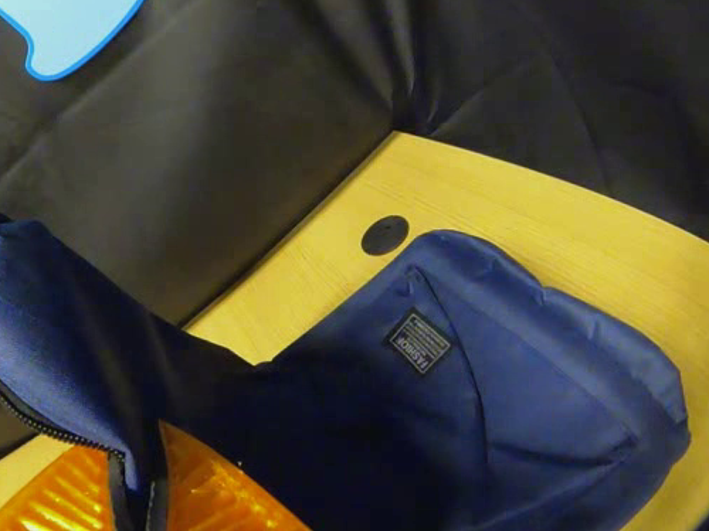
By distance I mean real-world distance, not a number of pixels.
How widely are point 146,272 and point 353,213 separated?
0.27 metres

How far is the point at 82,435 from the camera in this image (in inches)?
3.87

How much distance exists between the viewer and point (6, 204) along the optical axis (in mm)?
360

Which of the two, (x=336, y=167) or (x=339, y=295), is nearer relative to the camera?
(x=339, y=295)

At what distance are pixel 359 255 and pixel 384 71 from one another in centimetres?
28.9

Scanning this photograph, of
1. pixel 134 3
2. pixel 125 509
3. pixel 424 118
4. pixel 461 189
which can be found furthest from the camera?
pixel 424 118

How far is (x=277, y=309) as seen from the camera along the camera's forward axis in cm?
51.5

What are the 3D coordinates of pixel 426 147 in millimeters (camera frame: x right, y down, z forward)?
(105, -168, 588)

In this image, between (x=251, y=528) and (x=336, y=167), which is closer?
(x=251, y=528)

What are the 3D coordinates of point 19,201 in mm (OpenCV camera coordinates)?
(-340, -76, 369)

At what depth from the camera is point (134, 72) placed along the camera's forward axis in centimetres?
39.2

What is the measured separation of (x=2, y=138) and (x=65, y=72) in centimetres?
10.4

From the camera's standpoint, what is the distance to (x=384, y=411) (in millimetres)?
314

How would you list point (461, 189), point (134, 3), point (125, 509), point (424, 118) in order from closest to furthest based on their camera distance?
point (125, 509)
point (134, 3)
point (461, 189)
point (424, 118)

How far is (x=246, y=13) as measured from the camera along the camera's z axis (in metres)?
0.43

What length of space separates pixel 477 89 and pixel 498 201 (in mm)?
290

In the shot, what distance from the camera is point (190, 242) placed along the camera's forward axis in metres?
0.52

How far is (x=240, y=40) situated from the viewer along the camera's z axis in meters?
0.44

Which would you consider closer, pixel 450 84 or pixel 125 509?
pixel 125 509

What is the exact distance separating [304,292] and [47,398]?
1.377ft

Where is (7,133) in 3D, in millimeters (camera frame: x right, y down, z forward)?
(-333, -155, 335)

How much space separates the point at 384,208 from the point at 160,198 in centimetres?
26.6

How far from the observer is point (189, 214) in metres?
0.50
